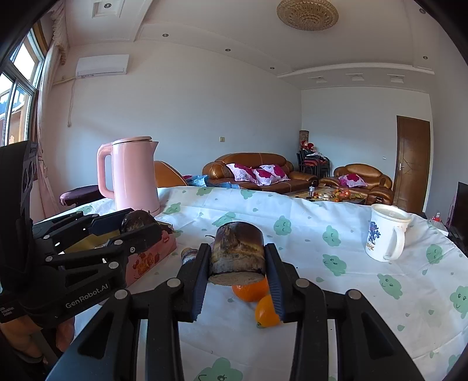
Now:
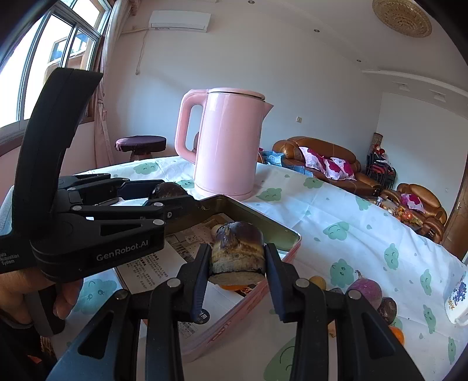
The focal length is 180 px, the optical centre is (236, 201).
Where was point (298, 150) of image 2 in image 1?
[226, 168]
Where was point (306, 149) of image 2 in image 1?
[233, 165]
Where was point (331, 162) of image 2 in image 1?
[260, 170]
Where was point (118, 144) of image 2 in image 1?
[62, 199]
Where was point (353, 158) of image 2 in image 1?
[283, 160]
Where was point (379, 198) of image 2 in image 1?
[312, 188]
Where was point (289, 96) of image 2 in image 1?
[209, 119]
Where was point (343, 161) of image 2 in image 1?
[272, 166]
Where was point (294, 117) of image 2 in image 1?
[217, 138]
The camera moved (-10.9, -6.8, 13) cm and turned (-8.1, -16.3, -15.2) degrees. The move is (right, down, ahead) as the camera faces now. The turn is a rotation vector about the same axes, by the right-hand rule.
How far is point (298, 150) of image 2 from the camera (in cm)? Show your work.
In image 1: (226, 168)
Lens distortion: too large to triangulate
Depth ≈ 243.1 cm
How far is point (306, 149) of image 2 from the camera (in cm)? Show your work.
In image 1: (233, 165)
Lens distortion: too large to triangulate
Depth ≈ 240.3 cm
